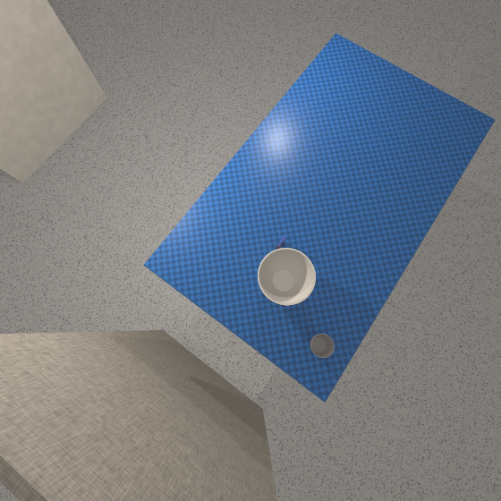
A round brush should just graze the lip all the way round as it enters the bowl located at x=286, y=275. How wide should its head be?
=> 16.7 centimeters
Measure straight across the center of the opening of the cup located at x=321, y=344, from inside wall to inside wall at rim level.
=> 6.6 centimeters
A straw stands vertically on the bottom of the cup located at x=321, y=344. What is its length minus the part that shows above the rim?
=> 5.6 centimeters
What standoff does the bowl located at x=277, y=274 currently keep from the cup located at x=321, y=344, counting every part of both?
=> 11.1 centimeters
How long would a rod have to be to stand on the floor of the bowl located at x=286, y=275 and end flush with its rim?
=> 9.3 centimeters
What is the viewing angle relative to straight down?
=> 14°
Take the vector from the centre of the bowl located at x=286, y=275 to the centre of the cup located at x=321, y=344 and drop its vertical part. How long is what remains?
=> 23.0 centimeters
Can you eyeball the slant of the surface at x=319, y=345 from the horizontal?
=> 1°
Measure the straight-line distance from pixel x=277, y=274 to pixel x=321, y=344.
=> 26.2 centimeters
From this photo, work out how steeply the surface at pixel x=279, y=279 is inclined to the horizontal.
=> 0°
